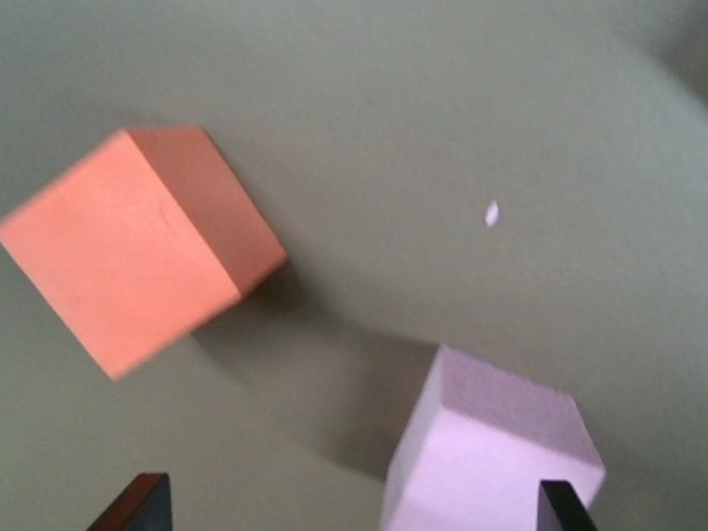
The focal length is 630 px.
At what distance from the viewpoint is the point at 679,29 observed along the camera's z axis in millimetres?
215

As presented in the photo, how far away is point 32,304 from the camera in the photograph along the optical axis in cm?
27.9

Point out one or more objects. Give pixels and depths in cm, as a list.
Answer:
- orange cube (132, 267): 20.1 cm

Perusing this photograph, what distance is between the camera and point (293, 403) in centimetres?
27.3

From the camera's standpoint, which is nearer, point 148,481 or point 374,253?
point 148,481

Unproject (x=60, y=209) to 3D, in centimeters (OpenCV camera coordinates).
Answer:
(-9.2, -1.7, 20.1)

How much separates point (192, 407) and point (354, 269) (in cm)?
9.9

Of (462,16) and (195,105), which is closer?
(462,16)

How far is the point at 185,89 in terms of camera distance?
246 mm

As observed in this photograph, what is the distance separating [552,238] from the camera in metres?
0.239

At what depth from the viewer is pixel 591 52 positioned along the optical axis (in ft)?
0.725

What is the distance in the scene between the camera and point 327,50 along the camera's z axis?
0.771 feet

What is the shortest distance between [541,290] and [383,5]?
124 mm

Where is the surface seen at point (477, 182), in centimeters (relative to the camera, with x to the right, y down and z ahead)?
(4.8, -3.2, 23.8)

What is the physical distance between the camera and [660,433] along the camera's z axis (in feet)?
0.827

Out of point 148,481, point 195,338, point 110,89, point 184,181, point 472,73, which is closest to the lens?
point 148,481

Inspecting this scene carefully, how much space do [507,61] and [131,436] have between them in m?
0.229

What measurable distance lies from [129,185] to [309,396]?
0.121m
